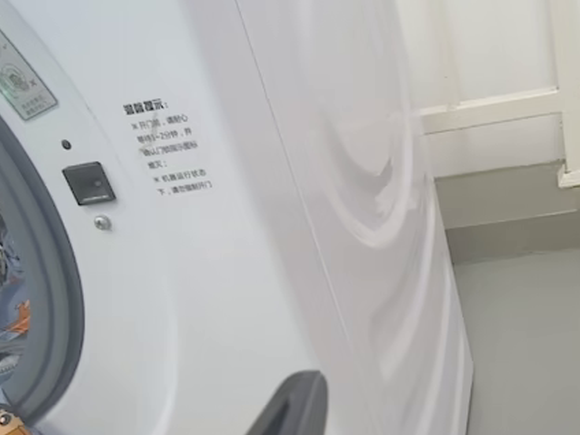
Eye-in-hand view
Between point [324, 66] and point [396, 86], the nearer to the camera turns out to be point [324, 66].
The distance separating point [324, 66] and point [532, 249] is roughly 80.4 centimeters.
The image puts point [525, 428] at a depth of 75.6 centimeters.
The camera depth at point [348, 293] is 44.7 centimeters.
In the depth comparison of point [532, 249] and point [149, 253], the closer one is point [149, 253].
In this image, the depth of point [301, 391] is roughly 10.1 centimeters.
